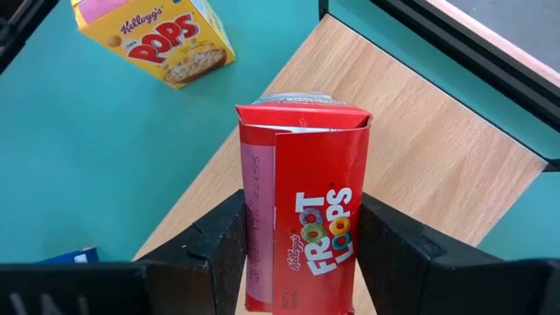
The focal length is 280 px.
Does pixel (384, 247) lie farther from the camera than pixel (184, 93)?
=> No
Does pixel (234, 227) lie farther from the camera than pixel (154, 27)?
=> No
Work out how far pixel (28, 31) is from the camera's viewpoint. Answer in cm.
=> About 31.9cm
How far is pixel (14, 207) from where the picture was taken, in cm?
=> About 31.2cm
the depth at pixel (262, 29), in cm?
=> About 27.9cm
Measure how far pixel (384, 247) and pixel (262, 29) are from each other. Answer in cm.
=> About 25.6cm
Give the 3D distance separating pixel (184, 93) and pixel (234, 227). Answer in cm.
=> About 24.1cm
